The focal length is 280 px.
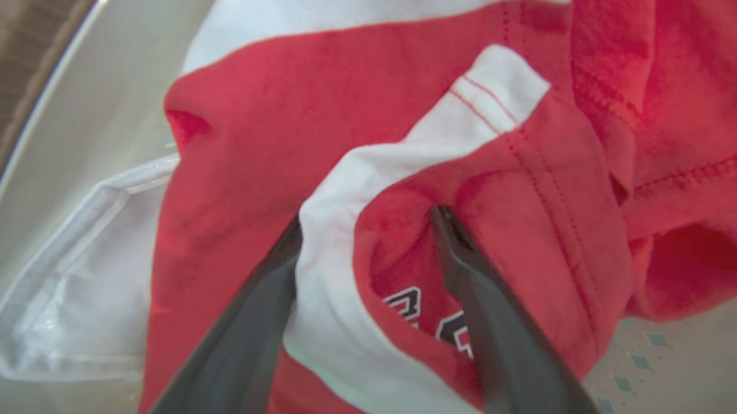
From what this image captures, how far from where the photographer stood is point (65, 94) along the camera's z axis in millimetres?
177

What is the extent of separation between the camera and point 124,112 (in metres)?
0.182

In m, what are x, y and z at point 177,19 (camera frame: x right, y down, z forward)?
(-0.128, -0.120, 0.181)

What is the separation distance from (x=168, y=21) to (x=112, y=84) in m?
0.056

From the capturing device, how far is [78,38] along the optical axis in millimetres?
176

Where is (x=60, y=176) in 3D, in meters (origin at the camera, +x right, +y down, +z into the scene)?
(-0.209, -0.016, 0.179)

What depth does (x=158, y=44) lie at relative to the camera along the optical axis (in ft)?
0.596

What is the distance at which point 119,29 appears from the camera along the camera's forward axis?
0.585 feet

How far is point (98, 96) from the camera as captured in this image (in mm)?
180

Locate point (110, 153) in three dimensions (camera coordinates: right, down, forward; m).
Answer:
(-0.171, -0.031, 0.180)

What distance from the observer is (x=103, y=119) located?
0.181 m

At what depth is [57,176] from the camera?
17.9cm

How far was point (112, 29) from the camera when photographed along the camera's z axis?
7.00 inches
